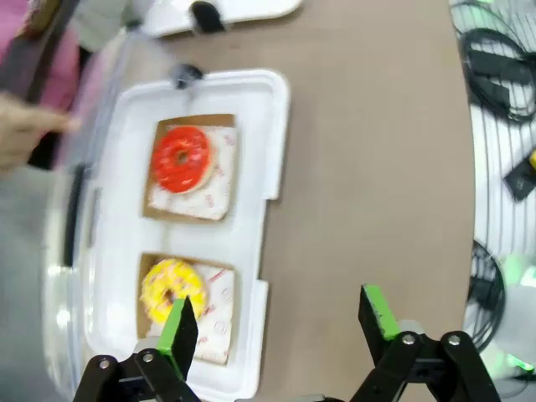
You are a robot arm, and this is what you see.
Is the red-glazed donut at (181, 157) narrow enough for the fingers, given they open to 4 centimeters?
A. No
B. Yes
A.
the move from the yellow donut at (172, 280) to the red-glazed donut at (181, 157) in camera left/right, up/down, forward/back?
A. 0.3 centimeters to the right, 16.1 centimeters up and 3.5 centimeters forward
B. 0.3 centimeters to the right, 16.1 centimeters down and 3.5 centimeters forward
A.
